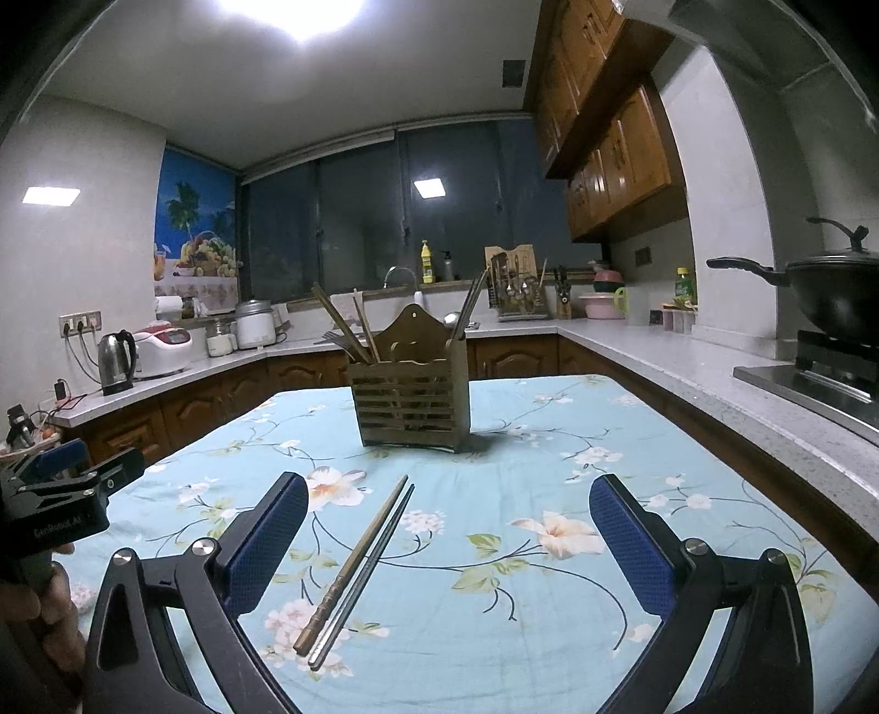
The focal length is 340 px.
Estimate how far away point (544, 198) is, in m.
1.91
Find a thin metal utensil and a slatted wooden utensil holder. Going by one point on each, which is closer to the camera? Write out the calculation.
Thin metal utensil: pixel (324, 643), depth ≈ 14.4 cm
Slatted wooden utensil holder: pixel (413, 397), depth ≈ 41.5 cm
Depths: 14.4 < 41.5
Closer: thin metal utensil
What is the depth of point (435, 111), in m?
1.76
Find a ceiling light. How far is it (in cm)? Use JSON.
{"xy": [432, 187], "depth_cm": 199.1}
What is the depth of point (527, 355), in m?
1.42
